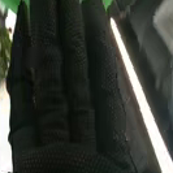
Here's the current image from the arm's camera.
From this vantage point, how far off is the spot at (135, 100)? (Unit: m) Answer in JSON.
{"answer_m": 1.92}
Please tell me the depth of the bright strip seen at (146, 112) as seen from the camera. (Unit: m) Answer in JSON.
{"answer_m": 1.66}
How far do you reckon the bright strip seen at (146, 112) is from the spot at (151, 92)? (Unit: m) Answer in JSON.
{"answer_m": 0.25}
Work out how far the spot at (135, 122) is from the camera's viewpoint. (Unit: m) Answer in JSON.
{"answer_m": 1.87}
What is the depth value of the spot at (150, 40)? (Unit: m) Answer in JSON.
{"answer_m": 2.03}
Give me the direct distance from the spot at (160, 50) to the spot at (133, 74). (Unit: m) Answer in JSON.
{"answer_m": 0.40}
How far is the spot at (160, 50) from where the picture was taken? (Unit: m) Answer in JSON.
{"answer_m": 1.92}
